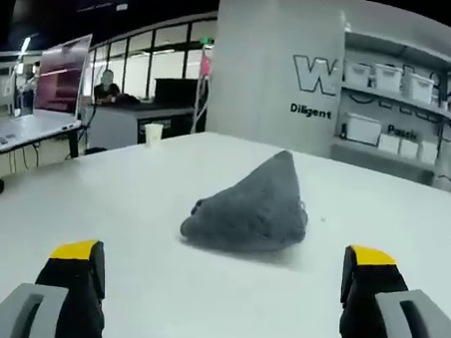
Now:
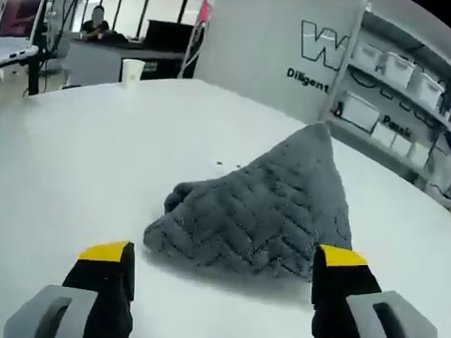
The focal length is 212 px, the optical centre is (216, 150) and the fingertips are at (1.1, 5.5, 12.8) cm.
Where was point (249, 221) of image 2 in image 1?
[236, 213]
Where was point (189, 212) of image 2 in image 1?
[203, 211]
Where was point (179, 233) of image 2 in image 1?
[199, 224]
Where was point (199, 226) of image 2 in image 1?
[210, 219]
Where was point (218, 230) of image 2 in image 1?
[221, 220]
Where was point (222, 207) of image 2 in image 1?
[222, 206]
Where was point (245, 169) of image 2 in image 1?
[235, 185]
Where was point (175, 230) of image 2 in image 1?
[196, 223]
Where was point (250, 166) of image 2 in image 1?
[238, 183]
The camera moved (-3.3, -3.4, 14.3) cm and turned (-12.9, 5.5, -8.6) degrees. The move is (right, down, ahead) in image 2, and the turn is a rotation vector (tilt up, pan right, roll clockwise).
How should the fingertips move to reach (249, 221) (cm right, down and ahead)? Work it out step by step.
In image 1: (236, 213)
Lens distortion: small
Corrected for the turn = (236, 213) rotated by (12.9, -5.5, 8.6) degrees = (209, 164)
Shift in y = 164 − 221 = -57 px
Pixels from centre = 164 − 150 = 14 px
Depth = (focal length × move down − pixels from centre × move ahead) / shift = (212 × (-3.4) − 14 × 14.3) / (-57) = (-720.8 − 200.2) / (-57) = -921 / (-57) = 16.2 cm
Right of the camera ≈ 2.7 cm
Down from the camera ≈ 5.7 cm
Offset = (right, down, depth) − fingertips = (2.7, 5.7, 16.2) − (1.1, 5.5, 12.8) = (1.6, 0.2, 3.4) cm
If I closed now, would that point be between the fingertips? no
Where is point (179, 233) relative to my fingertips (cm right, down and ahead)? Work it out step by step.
In image 1: (199, 224)
Lens distortion: small
Corrected for the turn = (199, 224) rotated by (12.9, -5.5, 8.6) degrees = (173, 170)
Shift in y = 170 − 233 = -63 px
Pixels from centre = 170 − 150 = 20 px
Depth = (focal length × move down − pixels from centre × move ahead) / shift = (212 × (-3.4) − 20 × 14.3) / (-63) = (-720.8 − 286) / (-63) = -1006.8 / (-63) = 16.0 cm
Right of the camera ≈ -3.0 cm
Down from the camera ≈ 6.7 cm
Offset = (right, down, depth) − fingertips = (-3.0, 6.7, 16.0) − (1.1, 5.5, 12.8) = (-4.1, 1.2, 3.2) cm
If I closed now, would that point be between the fingertips? no
